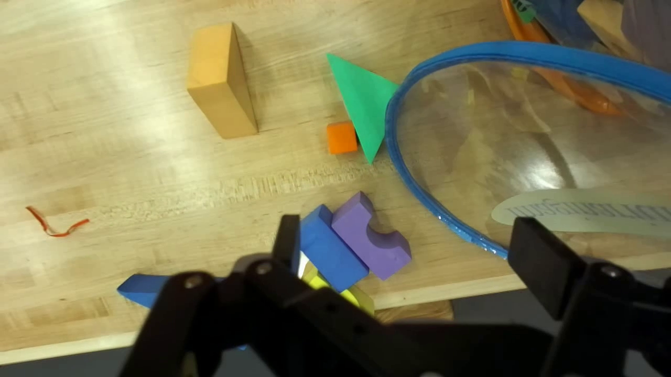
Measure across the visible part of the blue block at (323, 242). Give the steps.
Real span ~ 8.1 cm
Opposite edges: (306, 216), (351, 285)
Span in pixels = sqrt((351 - 306)**2 + (285 - 216)**2) = 82 px
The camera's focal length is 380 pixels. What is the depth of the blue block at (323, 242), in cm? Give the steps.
Distance from the camera = focal length * real span / span in pixels = 380 * 8.1 / 82 = 37.5 cm
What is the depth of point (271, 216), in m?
0.408
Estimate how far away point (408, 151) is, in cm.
37.4
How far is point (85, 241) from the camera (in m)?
0.432
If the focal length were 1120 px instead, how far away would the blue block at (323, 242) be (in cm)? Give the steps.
Distance from the camera = focal length * real span / span in pixels = 1120 * 8.1 / 82 = 110.6 cm
